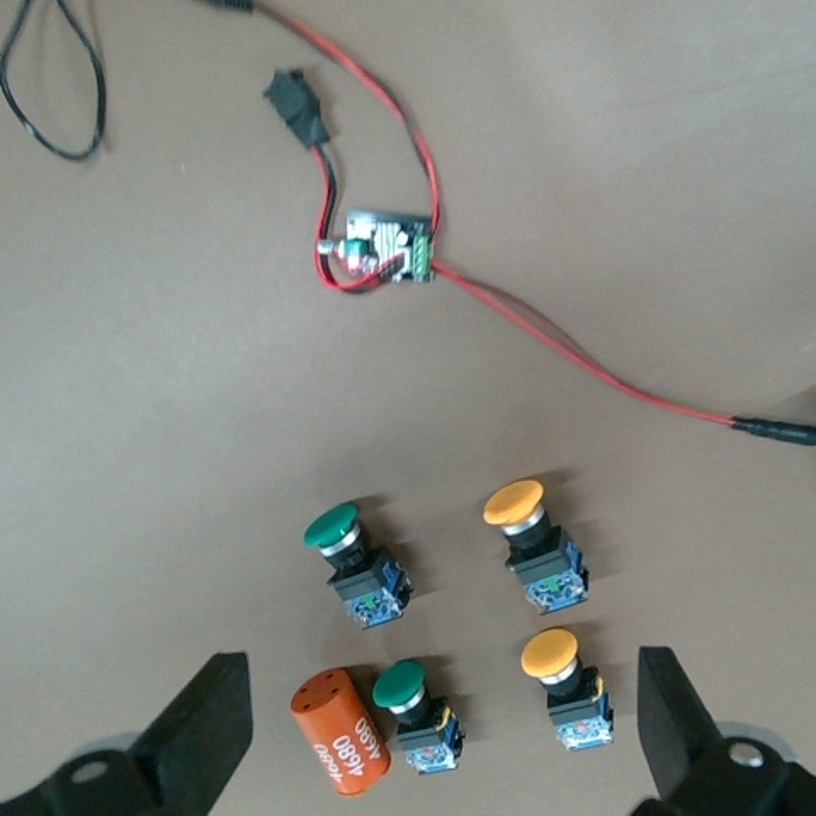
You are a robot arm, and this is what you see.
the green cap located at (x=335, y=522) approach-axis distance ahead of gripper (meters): 0.252
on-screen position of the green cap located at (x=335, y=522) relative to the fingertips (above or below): above
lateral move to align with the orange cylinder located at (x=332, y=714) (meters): 0.101 left
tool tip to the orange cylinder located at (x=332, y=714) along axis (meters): 0.280
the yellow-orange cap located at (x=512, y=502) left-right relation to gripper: right
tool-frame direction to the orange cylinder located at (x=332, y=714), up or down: down
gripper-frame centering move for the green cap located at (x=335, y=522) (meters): 0.088 left, 0.028 down
